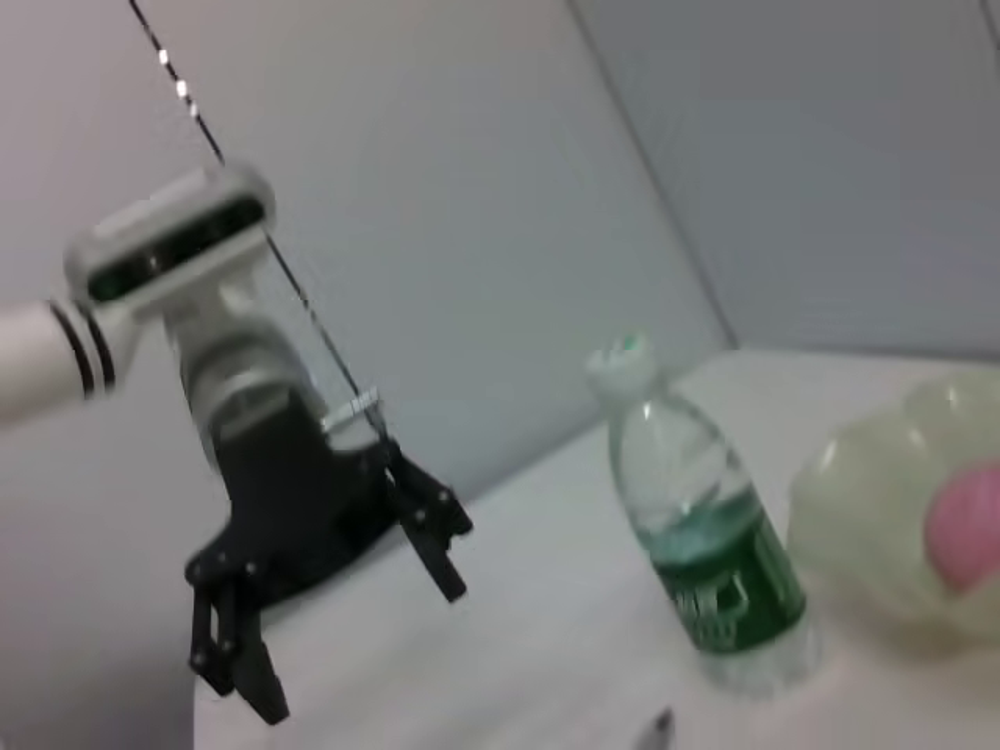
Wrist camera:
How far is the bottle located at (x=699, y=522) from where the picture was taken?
42.1 cm
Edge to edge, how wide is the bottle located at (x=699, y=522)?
5.7 cm
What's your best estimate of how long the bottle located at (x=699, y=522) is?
17.9 cm
